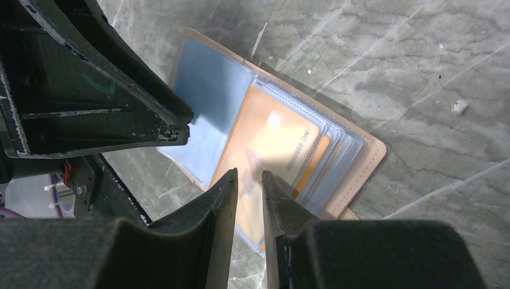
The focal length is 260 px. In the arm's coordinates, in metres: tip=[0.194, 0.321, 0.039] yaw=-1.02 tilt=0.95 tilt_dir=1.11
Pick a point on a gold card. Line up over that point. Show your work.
Gold card: pixel (273, 135)
Spot straight below the gripper: (259, 173)
Offset right in the picture ≈ 0.011 m
Offset up in the picture ≈ 0.023 m
Picture right, in the arm's axes = (cos(yaw), sin(yaw)) = (cos(-1.02), sin(-1.02)) = (0.523, -0.852)
Picture up, in the arm's axes = (-sin(yaw), cos(yaw)) = (0.852, 0.523)
Move = offset right × picture right + offset up × picture up = 0.011 × (0.523, -0.852) + 0.023 × (0.852, 0.523) = (0.025, 0.003) m
Target = tip + move = (0.194, 0.321) + (0.025, 0.003) = (0.219, 0.324) m
Length of the move = √(0.025² + 0.003²) = 0.025 m
Lined up already (within 0.02 m)? 0.025 ≥ 0.02, so no
